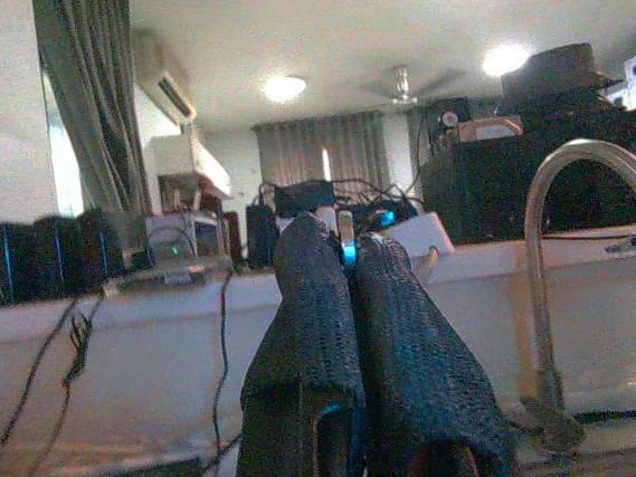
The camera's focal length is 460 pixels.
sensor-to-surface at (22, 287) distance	56.4 centimetres.
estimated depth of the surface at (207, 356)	51.5 centimetres.
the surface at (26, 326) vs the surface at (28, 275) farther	The surface at (28, 275).
